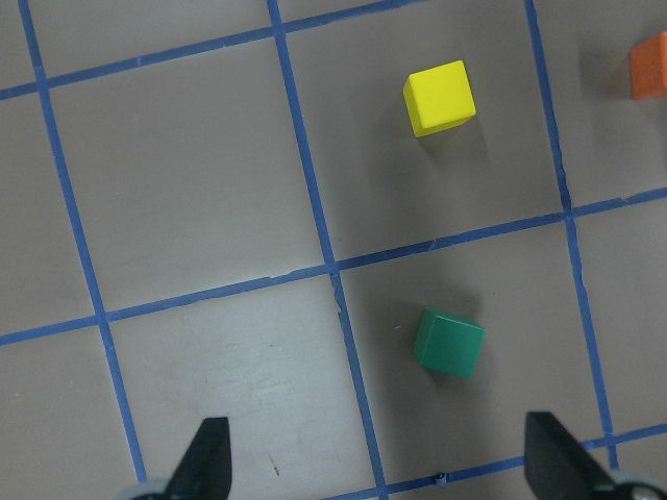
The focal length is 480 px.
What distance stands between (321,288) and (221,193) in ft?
0.45

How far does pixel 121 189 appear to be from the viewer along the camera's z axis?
480 millimetres

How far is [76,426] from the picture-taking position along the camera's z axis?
0.50 m

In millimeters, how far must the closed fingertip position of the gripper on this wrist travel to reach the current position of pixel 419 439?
371

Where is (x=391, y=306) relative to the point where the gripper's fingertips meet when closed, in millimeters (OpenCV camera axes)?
(42, 0, 327)

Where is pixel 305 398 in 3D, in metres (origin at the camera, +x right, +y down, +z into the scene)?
(-0.033, 0.153, 0.494)

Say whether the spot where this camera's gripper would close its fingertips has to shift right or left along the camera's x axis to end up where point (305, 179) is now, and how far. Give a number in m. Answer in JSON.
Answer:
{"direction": "left", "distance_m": 0.044}

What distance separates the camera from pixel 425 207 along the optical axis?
48.1 cm

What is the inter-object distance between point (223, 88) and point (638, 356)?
0.50 meters

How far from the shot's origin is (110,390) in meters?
0.49

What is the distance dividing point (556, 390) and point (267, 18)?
472mm

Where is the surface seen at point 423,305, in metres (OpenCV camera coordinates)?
(0.086, 0.057, 0.488)

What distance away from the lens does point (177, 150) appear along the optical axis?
47.7 cm

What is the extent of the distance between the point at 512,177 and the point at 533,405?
23.4 centimetres

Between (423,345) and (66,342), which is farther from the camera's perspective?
(66,342)

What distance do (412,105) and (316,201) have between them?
129 millimetres

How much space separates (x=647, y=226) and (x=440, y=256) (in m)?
0.21

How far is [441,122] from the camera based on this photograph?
430mm

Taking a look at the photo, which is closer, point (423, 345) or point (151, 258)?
point (423, 345)

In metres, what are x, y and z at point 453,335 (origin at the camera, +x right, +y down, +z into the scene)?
(0.105, 0.079, 0.440)

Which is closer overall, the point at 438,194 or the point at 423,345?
the point at 423,345

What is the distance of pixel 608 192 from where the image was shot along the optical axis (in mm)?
480

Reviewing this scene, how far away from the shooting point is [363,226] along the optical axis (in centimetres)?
48.2

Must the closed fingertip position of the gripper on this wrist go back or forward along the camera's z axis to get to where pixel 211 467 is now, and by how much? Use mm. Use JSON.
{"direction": "back", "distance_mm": 36}

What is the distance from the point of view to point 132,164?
47.8cm
